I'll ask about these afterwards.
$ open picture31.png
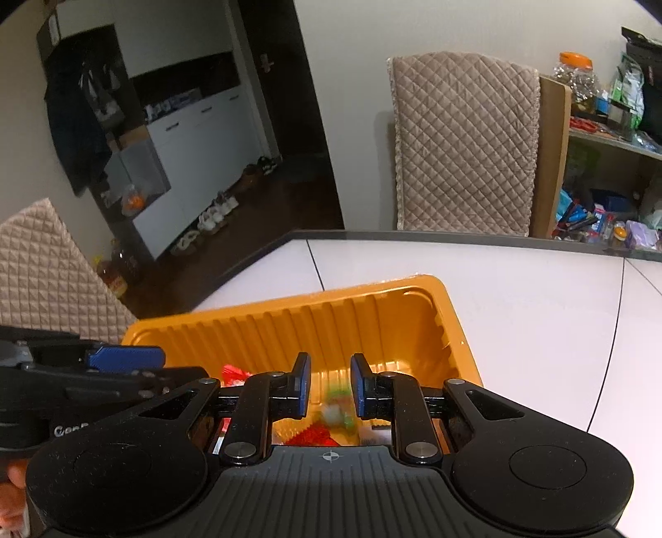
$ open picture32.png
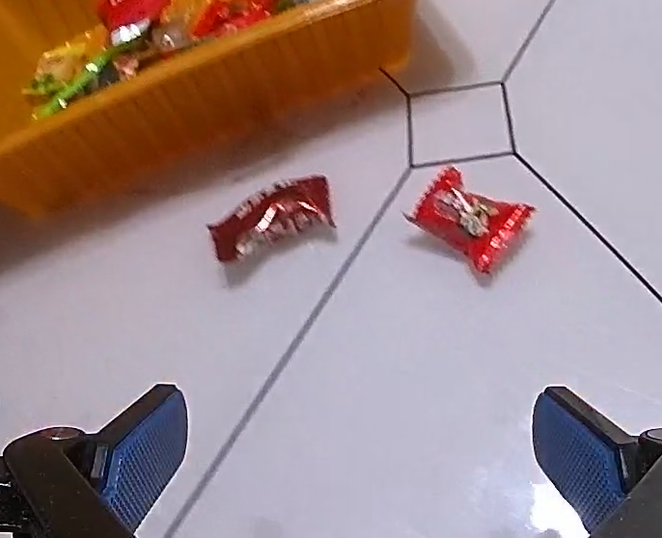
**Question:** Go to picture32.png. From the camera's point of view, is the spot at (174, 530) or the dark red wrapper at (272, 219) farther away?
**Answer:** the dark red wrapper at (272, 219)

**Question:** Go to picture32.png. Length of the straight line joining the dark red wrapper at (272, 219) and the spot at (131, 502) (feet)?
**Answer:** Roughly 0.7 feet in a straight line.

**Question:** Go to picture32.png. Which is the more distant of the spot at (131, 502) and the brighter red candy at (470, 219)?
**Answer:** The brighter red candy at (470, 219) is farther.

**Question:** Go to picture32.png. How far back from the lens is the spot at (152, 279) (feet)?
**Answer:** Depth: 1.0 feet.

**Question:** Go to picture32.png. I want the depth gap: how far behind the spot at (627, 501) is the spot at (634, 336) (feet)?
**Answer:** The gap is 0.5 feet.

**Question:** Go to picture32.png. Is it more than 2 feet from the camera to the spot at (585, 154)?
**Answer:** nope

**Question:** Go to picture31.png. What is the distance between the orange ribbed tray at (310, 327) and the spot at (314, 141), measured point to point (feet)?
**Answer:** The distance is about 9.3 feet.

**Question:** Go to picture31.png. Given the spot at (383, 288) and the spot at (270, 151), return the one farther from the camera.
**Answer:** I'd go with the spot at (270, 151).

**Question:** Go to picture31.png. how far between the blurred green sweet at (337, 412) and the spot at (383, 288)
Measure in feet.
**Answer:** About 0.3 feet, straight-line.

